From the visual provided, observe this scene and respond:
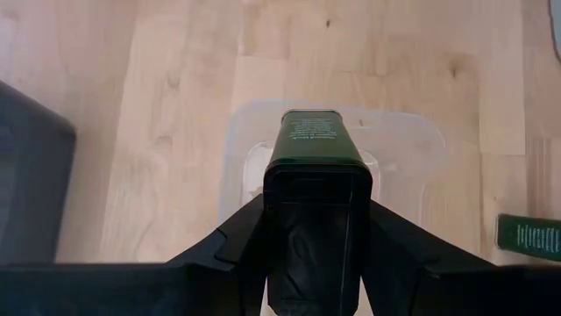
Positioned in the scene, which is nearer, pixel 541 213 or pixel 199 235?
pixel 199 235

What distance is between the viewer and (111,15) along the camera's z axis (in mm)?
252

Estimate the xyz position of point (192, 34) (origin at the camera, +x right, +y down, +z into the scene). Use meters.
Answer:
(-0.082, -0.114, 0.256)

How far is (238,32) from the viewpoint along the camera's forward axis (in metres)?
0.259

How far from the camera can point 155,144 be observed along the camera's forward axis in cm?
24.2

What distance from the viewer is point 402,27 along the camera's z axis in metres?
0.273

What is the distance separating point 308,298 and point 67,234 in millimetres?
229

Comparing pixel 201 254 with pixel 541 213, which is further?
pixel 541 213

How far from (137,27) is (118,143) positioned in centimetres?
10.6

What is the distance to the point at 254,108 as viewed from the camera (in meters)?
0.252

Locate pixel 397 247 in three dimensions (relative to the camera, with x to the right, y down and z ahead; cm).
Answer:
(2.7, 2.0, 6.6)

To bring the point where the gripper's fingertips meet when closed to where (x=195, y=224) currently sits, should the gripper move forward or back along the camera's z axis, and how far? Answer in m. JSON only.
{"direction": "forward", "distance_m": 0.127}

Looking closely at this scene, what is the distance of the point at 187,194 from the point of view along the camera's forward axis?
23.9 cm

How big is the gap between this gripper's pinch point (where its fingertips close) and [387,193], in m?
0.166

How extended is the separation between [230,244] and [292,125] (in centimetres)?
6.8

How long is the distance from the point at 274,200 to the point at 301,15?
0.779 feet

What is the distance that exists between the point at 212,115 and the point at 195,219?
3.53 inches

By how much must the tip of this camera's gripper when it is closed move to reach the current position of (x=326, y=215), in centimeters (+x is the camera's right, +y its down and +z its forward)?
(0.2, -0.3, -2.8)

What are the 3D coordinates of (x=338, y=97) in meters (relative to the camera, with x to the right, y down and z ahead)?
(0.051, -0.057, 0.260)

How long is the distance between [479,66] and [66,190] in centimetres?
39.0

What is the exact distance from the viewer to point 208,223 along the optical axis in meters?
0.238

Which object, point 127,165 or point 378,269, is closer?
point 378,269

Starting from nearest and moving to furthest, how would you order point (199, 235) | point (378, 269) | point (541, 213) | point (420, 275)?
point (420, 275) < point (378, 269) < point (199, 235) < point (541, 213)

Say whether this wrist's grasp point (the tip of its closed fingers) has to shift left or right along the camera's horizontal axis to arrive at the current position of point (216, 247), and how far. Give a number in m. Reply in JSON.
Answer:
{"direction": "left", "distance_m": 0.026}

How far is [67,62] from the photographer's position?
0.243 meters

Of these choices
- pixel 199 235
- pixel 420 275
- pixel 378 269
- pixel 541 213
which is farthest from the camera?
pixel 541 213

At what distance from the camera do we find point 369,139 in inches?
10.14
